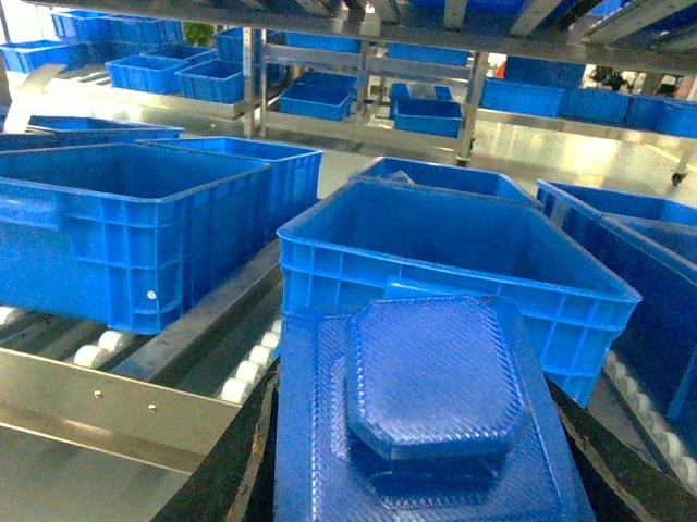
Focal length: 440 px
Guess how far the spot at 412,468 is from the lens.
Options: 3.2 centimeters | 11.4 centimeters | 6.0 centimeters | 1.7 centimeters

6.0 centimeters

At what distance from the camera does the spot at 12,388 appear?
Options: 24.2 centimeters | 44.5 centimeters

44.5 centimeters

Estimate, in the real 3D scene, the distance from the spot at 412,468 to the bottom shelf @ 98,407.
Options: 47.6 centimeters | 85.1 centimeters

47.6 centimeters

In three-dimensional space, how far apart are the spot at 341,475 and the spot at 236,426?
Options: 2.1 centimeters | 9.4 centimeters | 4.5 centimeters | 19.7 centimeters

2.1 centimeters

